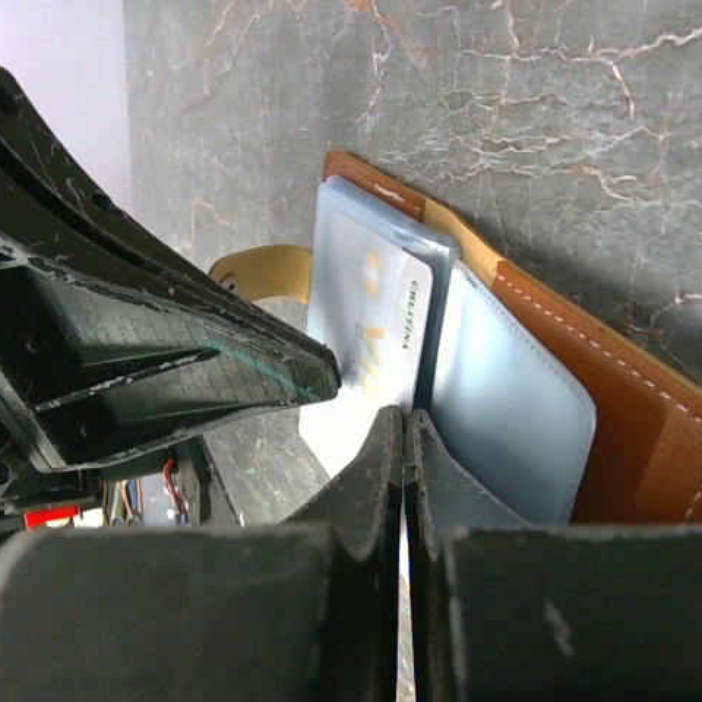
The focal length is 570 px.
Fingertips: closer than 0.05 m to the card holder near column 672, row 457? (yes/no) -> No
